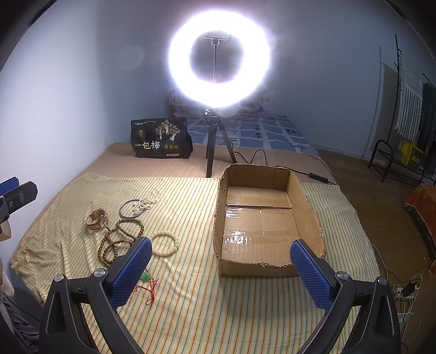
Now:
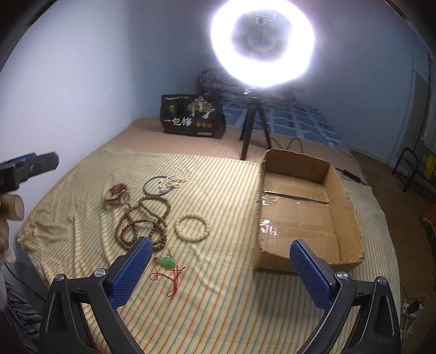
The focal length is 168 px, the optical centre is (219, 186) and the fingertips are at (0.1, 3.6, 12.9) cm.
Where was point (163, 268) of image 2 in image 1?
[141, 281]
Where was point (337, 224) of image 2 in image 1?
[300, 227]
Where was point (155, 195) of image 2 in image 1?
[130, 217]
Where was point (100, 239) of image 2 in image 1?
[85, 261]
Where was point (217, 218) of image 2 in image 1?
[184, 234]
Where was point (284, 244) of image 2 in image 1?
[247, 251]
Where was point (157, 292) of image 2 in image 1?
[138, 303]
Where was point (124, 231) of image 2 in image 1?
[106, 252]
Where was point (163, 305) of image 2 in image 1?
[143, 313]
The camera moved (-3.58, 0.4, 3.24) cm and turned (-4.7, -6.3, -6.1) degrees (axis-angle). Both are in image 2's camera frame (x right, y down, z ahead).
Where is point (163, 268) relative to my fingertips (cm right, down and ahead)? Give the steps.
Same point in image 1: (141, 281)
Lens distortion: too large to triangulate
Depth by eye ≈ 21.8 cm
Right of the camera ≈ -8.2 cm
Down from the camera ≈ 12.1 cm
Offset = (right, down, depth) − fingertips = (-8.2, 12.1, 21.8) − (0.1, 3.6, 12.9) = (-8.3, 8.5, 8.9) cm
If I closed now, would that point be between the fingertips? no
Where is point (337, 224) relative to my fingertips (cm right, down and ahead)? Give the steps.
Same point in image 1: (300, 227)
Lens distortion: too large to triangulate
Depth by eye ≈ 25.1 cm
Right of the camera ≈ 22.0 cm
Down from the camera ≈ 7.0 cm
Offset = (right, down, depth) − fingertips = (22.0, 7.0, 25.1) − (0.1, 3.6, 12.9) = (21.9, 3.4, 12.2) cm
If I closed now, would that point be between the fingertips? no
